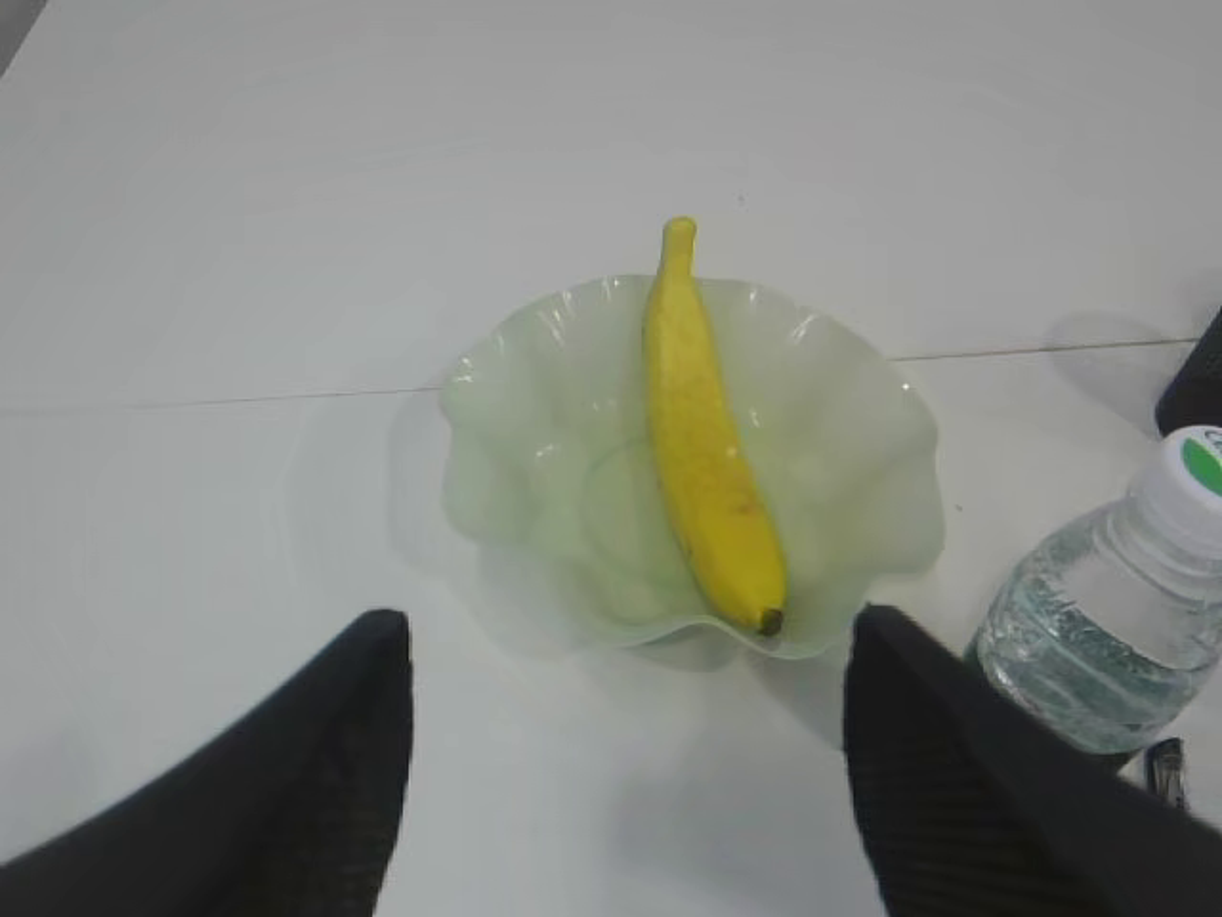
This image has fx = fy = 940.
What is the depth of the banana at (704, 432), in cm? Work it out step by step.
Physical size: about 4.2 cm
Edge pixels: (651, 447), (737, 424)
Size in the image = sqrt((737 - 651)^2 + (447 - 424)^2) = 89 px
Distance = focal length * physical size / size in the image = 940 * 4.2 / 89 = 44.4 cm
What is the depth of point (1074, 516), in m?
0.458
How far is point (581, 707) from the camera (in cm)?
37.0
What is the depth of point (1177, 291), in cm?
58.9
